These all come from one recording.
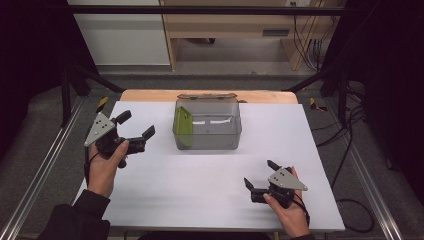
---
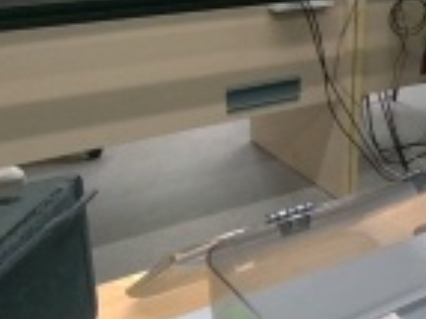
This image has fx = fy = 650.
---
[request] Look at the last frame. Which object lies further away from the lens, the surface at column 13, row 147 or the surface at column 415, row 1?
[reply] The surface at column 415, row 1
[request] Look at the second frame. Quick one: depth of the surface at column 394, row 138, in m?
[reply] About 2.04m
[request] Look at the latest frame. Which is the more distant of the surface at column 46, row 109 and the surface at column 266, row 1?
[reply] The surface at column 46, row 109
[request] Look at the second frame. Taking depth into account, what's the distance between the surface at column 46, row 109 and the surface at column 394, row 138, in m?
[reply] About 1.11m
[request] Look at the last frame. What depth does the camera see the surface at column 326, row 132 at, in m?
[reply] About 1.88m
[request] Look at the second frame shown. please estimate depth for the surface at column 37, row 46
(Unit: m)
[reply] About 1.39m
